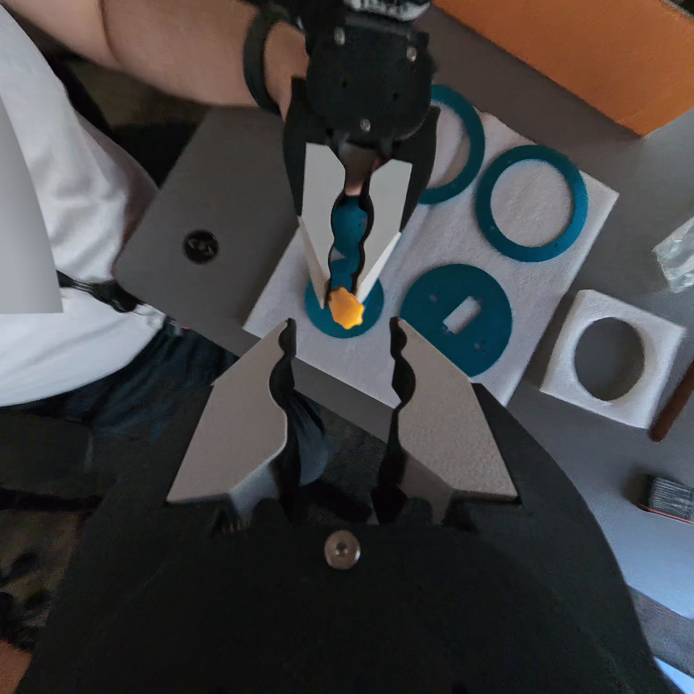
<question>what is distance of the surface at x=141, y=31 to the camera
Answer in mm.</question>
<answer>257 millimeters</answer>
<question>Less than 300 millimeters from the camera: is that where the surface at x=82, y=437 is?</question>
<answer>No</answer>
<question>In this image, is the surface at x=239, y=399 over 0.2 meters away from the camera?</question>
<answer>No</answer>
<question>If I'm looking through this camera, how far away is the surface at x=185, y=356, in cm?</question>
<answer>42.3 centimeters</answer>
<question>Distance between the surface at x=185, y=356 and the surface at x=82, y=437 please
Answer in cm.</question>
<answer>16.3 centimeters</answer>
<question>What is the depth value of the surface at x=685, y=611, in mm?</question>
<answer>335 millimeters</answer>
